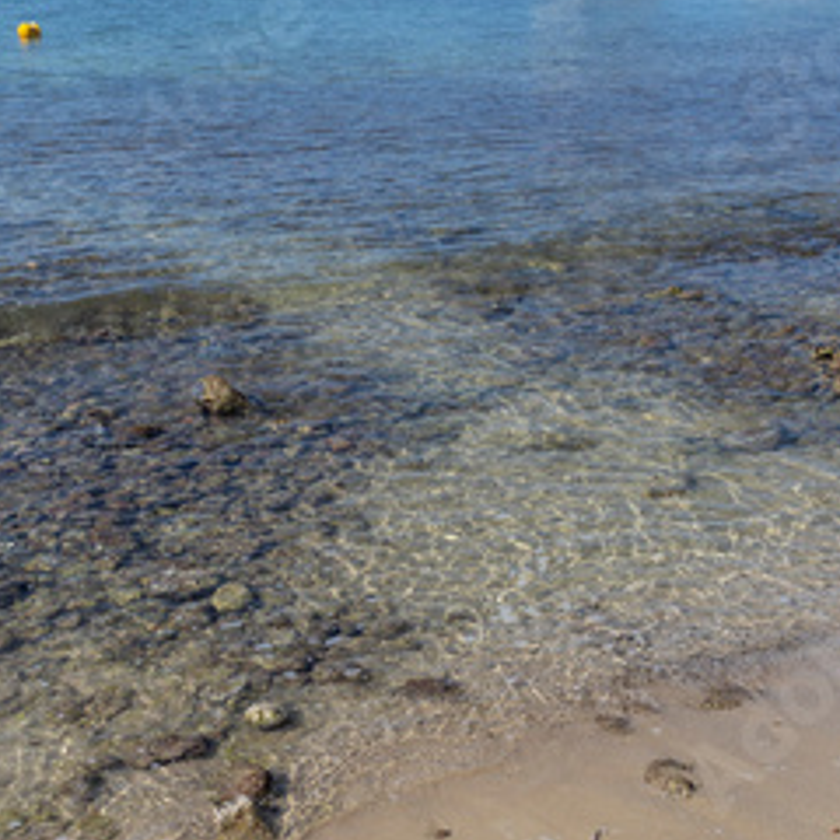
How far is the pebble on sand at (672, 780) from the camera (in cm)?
624.6
